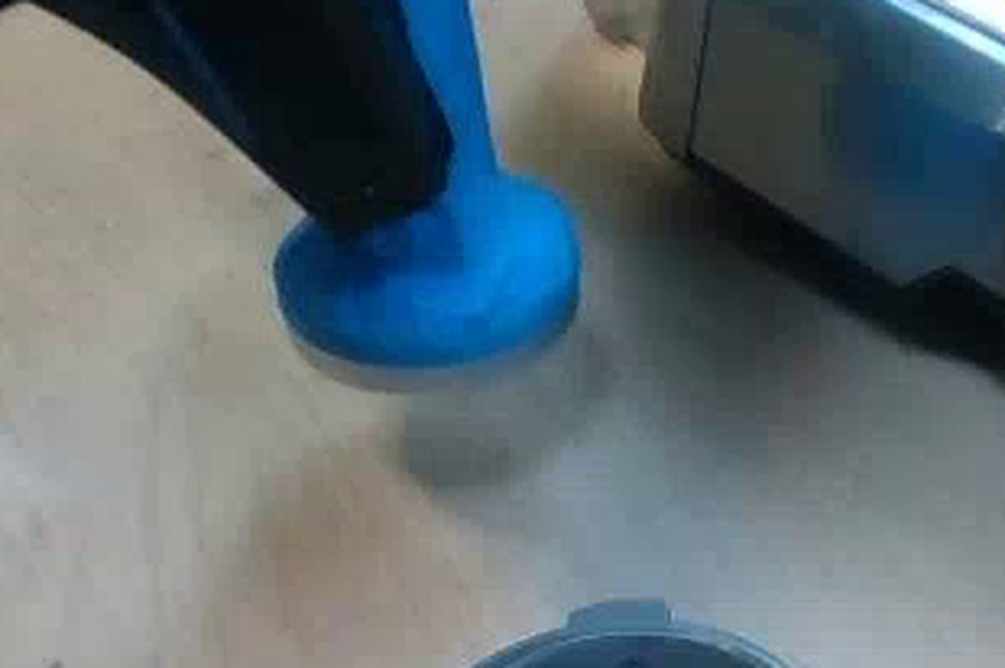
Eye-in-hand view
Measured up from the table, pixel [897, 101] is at 4.9 centimetres.
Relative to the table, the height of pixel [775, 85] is 4.0 centimetres.
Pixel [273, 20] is 9.7 centimetres above the table.
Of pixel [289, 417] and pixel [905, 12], pixel [289, 417] is lower.
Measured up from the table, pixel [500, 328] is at 3.5 centimetres.
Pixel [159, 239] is 0.0 centimetres above the table.
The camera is 23.9 centimetres above the table.
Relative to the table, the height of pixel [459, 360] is 3.3 centimetres.
